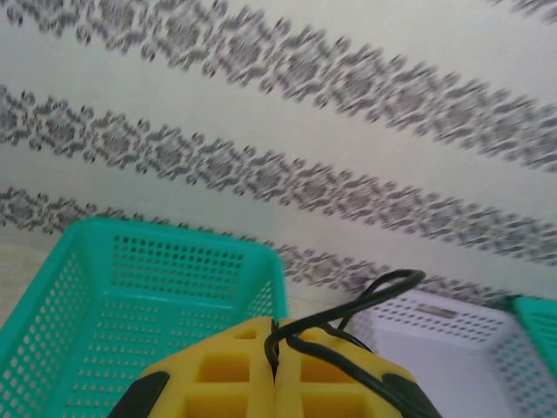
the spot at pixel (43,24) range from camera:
31.8 cm
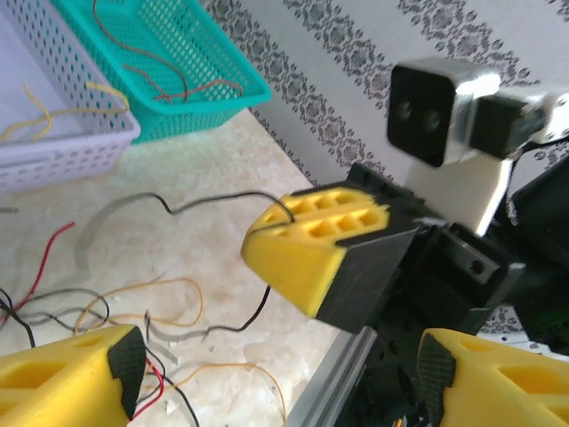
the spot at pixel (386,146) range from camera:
66.9 cm
